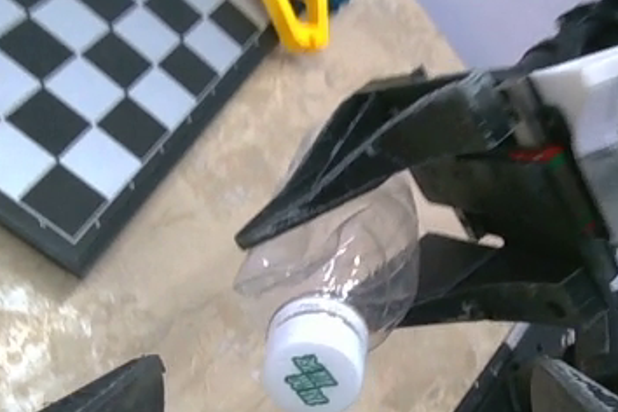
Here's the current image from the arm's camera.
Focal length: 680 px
Prompt: In which direction, left or right, would the chessboard located at (117, 20) travel across the frame if it were taken away from the middle? Answer in JSON.
Response: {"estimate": "left"}

Prompt: Would a gripper starting at the left edge of the image have more or less risk of hitting the chessboard located at (117, 20) than one at the right edge? Answer in JSON.
Response: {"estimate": "more"}

